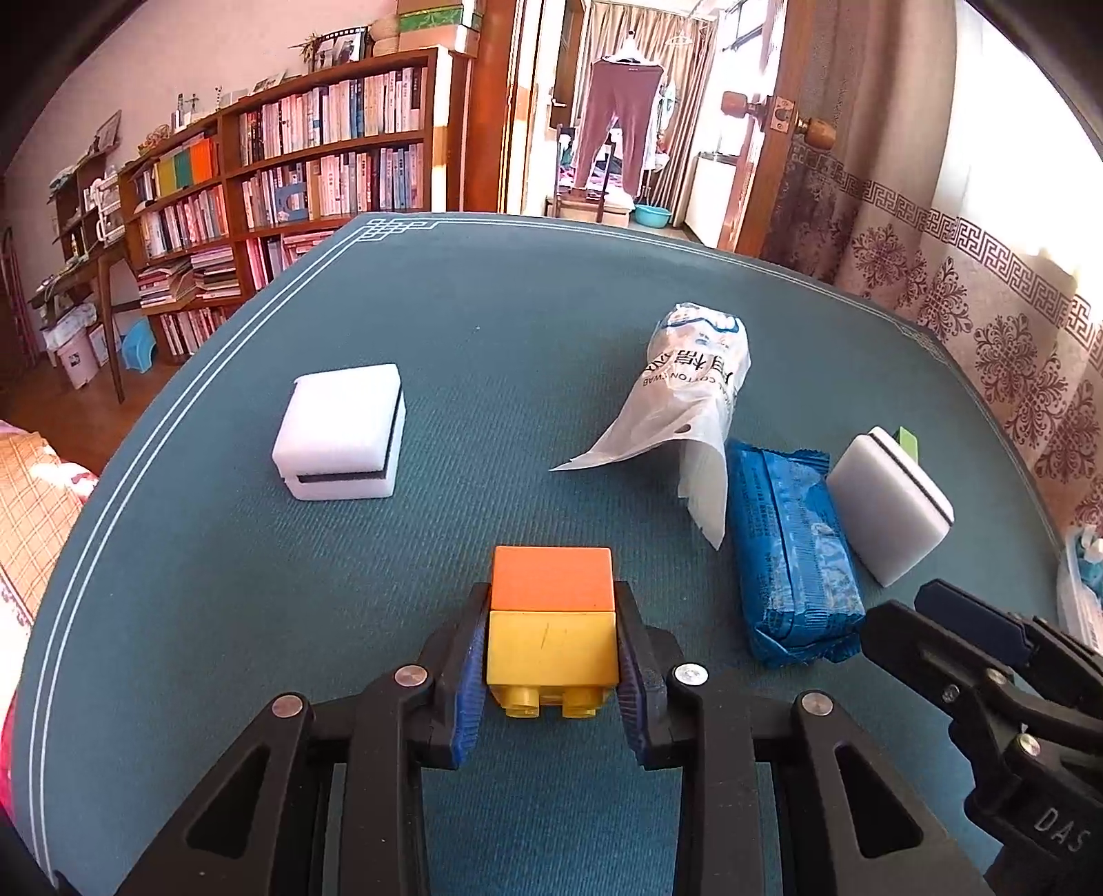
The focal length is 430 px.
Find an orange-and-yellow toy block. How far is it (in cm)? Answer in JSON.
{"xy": [553, 620], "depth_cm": 9.6}
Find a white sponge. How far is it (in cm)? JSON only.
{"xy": [338, 440], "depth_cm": 13.6}
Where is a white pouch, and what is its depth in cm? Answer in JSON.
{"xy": [698, 355], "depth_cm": 16.2}
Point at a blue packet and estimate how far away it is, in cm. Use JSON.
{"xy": [798, 583], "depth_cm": 12.0}
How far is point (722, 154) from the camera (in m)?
2.632
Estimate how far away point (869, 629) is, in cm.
9.5
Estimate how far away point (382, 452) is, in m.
0.143
